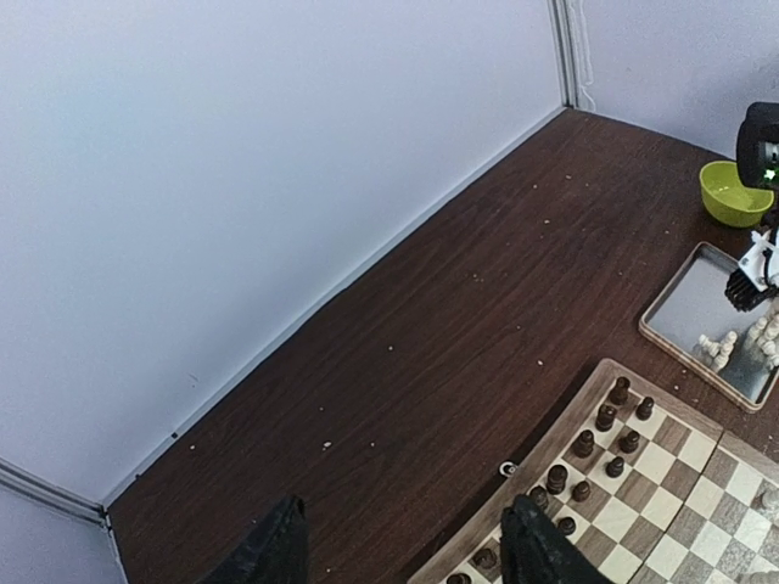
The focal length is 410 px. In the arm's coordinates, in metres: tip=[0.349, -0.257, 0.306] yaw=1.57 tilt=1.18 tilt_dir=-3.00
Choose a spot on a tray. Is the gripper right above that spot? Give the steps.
Tray: at (690, 309)
Where the gripper would land: (505, 576)
Gap right in the image ≈ 0.253 m
Gap up in the image ≈ 0.238 m
Image right, in the arm's axes = (cos(yaw), sin(yaw)) = (cos(1.57), sin(1.57)) = (0.001, 1.000)
Image up, in the arm's axes = (-sin(yaw), cos(yaw)) = (-1.000, 0.001)
Move = gap right × image right + gap up × image up = 0.253 × (0.001, 1.000) + 0.238 × (-1.000, 0.001) = (-0.238, 0.253) m
New position = tip + move = (0.349, -0.257) + (-0.238, 0.253) = (0.111, -0.004) m
Length of the move = √((-0.238)² + 0.253²) = 0.347 m
Lined up (within 0.02 m)? 0.347 ≥ 0.02, so no
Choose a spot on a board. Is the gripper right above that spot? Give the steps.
Board: at (679, 520)
Where the gripper would land: (505, 576)
Gap right in the image ≈ 0.155 m
Gap up in the image ≈ 0.016 m
Image right, in the arm's axes = (cos(yaw), sin(yaw)) = (cos(1.57), sin(1.57)) = (0.001, 1.000)
Image up, in the arm's axes = (-sin(yaw), cos(yaw)) = (-1.000, 0.001)
Move = gap right × image right + gap up × image up = 0.155 × (0.001, 1.000) + 0.016 × (-1.000, 0.001) = (-0.016, 0.155) m
New position = tip + move = (0.349, -0.257) + (-0.016, 0.155) = (0.333, -0.102) m
Length of the move = √((-0.016)² + 0.155²) = 0.156 m
Lined up (within 0.02 m)? 0.156 ≥ 0.02, so no
